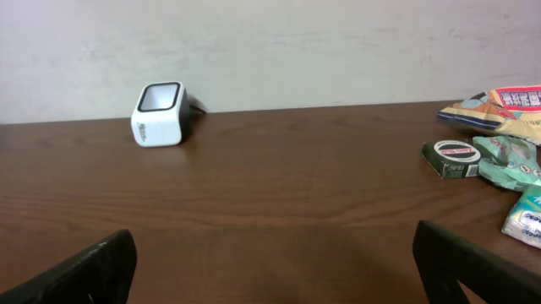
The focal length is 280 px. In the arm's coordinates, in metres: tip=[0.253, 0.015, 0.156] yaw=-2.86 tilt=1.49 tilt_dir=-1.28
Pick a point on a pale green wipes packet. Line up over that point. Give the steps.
Pale green wipes packet: pixel (510, 168)
Going straight down, the gripper lands: below the picture
Gap right in the picture ≈ 0.287 m
Gap up in the picture ≈ 0.220 m
Picture right, in the arm's axes = (cos(yaw), sin(yaw)) = (cos(-2.86), sin(-2.86)) = (-0.961, -0.278)
Picture up, in the arm's axes = (-sin(yaw), cos(yaw)) = (0.278, -0.961)
Move = gap right × picture right + gap up × picture up = 0.287 × (-0.961, -0.278) + 0.220 × (0.278, -0.961) = (-0.215, -0.291) m
Goal = tip + move = (0.253, 0.015) + (-0.215, -0.291) = (0.038, -0.276) m
Distance to move = √((-0.215)² + (-0.291)²) = 0.362 m
Lined up before moving (within 0.02 m)? 0.362 ≥ 0.02, so no
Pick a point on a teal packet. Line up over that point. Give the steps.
Teal packet: pixel (522, 222)
Going straight down, the gripper lands: below the picture
Gap right in the picture ≈ 0.246 m
Gap up in the picture ≈ 0.142 m
Picture right, in the arm's axes = (cos(yaw), sin(yaw)) = (cos(-2.86), sin(-2.86)) = (-0.961, -0.278)
Picture up, in the arm's axes = (-sin(yaw), cos(yaw)) = (0.278, -0.961)
Move = gap right × picture right + gap up × picture up = 0.246 × (-0.961, -0.278) + 0.142 × (0.278, -0.961) = (-0.197, -0.205) m
Goal = tip + move = (0.253, 0.015) + (-0.197, -0.205) = (0.056, -0.190) m
Distance to move = √((-0.197)² + (-0.205)²) = 0.284 m
Lined up before moving (within 0.02 m)? 0.284 ≥ 0.02, so no
